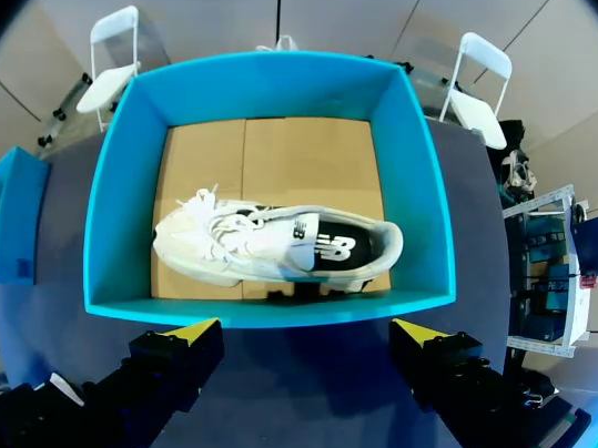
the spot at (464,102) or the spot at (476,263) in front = the spot at (476,263)
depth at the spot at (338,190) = 34 cm
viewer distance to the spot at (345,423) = 26 cm
